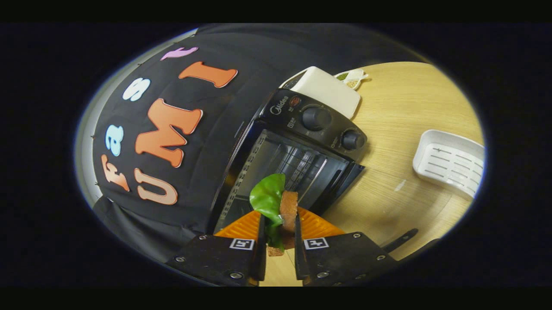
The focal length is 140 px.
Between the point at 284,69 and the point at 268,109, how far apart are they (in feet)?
1.908

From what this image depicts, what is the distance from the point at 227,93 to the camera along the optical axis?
50.9cm

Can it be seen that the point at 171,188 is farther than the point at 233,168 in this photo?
Yes

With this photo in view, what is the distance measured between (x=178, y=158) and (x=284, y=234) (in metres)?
0.632

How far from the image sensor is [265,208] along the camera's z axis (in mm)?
127

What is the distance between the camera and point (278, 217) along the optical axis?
12.0 centimetres

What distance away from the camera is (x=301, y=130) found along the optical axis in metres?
0.167

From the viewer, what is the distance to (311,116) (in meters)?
0.156

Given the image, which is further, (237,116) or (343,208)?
(237,116)

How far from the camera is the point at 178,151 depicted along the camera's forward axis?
51.8cm

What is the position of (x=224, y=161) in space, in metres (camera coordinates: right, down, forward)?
(-0.253, 0.005, 0.613)

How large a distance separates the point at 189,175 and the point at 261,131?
1.971 feet

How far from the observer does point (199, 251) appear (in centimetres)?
5.5

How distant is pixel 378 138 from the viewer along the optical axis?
18.8cm

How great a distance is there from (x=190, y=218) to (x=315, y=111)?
901mm

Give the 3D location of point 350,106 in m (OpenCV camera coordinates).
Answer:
(0.157, -0.138, 0.263)
